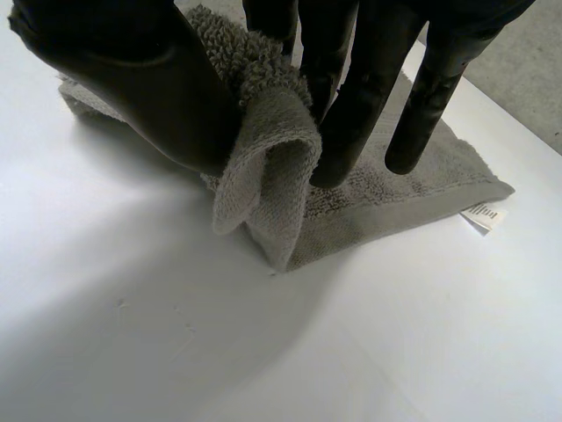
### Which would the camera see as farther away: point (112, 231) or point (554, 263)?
point (554, 263)

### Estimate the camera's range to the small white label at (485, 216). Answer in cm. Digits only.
27.2

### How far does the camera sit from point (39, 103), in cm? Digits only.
15.8

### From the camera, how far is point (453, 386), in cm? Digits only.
16.0

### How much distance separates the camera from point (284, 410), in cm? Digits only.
12.1

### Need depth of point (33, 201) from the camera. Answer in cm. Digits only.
13.0

